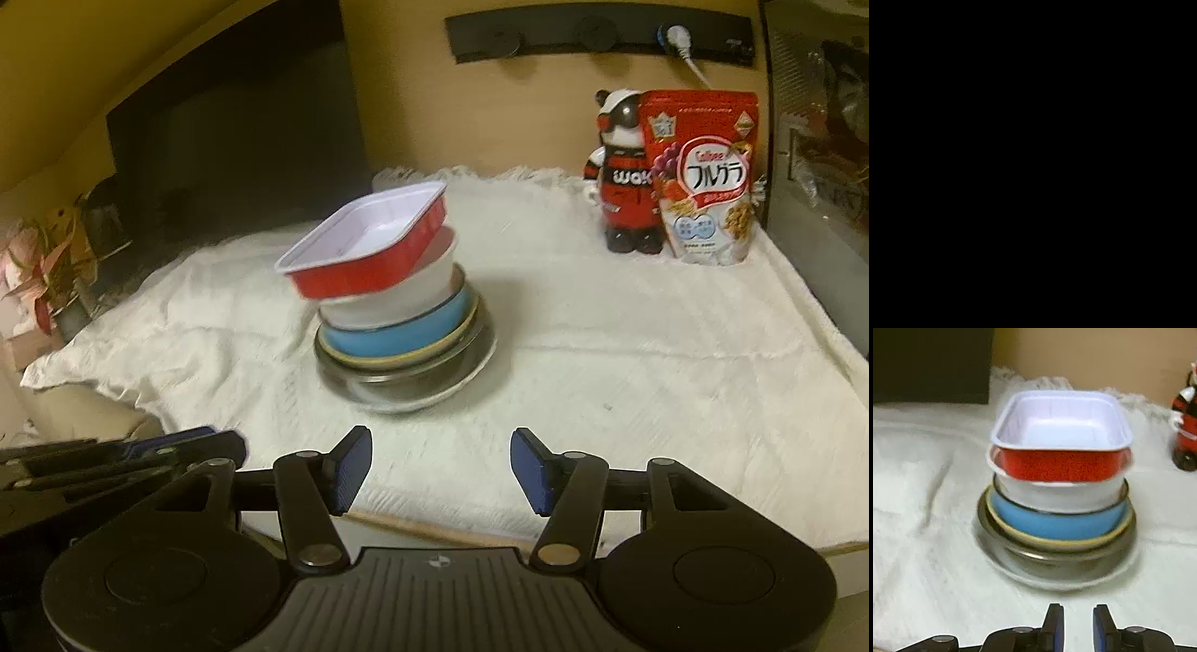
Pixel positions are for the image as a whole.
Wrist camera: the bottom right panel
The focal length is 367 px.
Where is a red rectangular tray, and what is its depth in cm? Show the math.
Position in the image: (1062, 461)
Edges: (996, 464), (1127, 465)
Apparent span = sqrt((1127 - 996)^2 + (465 - 464)^2) = 131 px
Real span ≈ 11.1 cm
Depth = focal length * real span / apparent span = 367 * 11.1 / 131 = 31.1 cm
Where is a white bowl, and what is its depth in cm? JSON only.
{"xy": [1060, 496], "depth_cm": 31.5}
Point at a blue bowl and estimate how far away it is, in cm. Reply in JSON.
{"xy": [1055, 525], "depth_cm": 32.9}
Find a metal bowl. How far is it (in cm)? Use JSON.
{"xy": [1055, 561], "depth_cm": 33.2}
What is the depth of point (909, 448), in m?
0.52
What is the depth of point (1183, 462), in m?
0.66
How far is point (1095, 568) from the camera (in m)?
0.35
